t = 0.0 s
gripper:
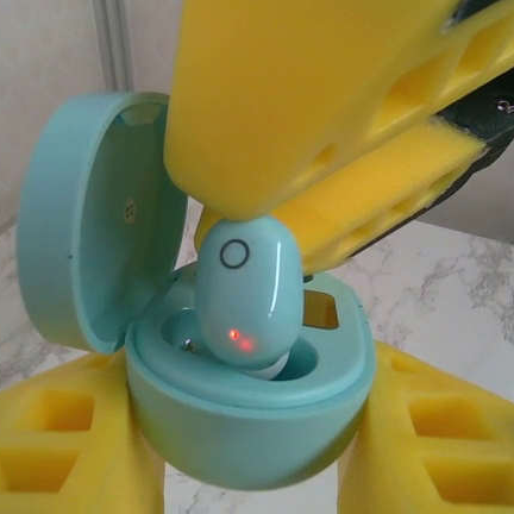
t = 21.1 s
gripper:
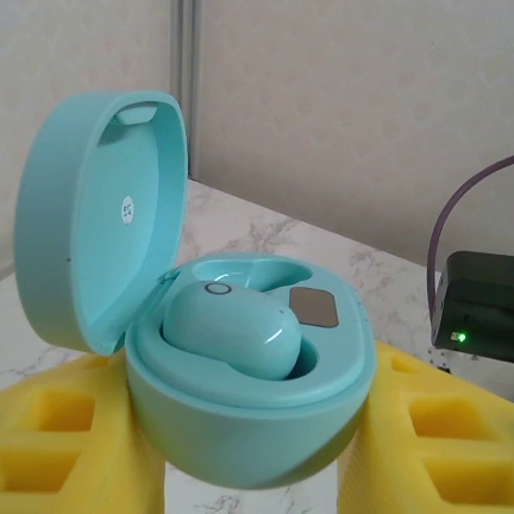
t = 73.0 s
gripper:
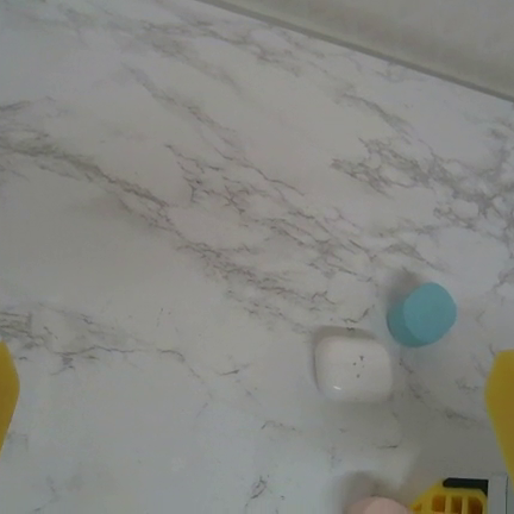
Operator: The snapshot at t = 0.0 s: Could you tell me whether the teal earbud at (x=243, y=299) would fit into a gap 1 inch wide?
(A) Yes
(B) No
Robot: A
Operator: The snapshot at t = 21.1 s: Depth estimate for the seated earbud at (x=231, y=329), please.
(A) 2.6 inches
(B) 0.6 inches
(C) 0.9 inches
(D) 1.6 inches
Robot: A
